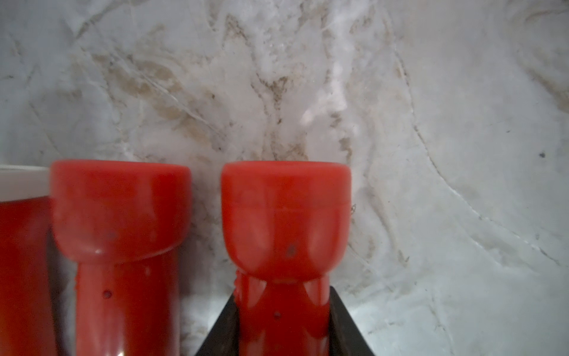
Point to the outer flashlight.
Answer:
(285, 216)

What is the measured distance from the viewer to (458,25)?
0.100m

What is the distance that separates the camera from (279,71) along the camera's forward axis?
0.339ft

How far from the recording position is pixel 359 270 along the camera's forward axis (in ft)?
0.346

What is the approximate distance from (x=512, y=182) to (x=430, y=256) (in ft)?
0.177

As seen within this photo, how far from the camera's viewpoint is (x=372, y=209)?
10.4 centimetres

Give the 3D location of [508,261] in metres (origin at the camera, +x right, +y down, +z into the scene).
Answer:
(0.119, 0.037, 0.103)

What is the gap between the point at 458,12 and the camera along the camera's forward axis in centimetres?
10.0

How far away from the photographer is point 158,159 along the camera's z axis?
0.107 meters

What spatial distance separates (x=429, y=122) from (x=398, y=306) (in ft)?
0.300

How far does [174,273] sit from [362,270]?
0.093m

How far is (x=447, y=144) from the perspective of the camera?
0.102 m

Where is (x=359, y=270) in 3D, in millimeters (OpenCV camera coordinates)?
(41, 42, 106)

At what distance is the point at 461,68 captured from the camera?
0.331ft

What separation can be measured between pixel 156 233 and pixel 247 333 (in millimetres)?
48
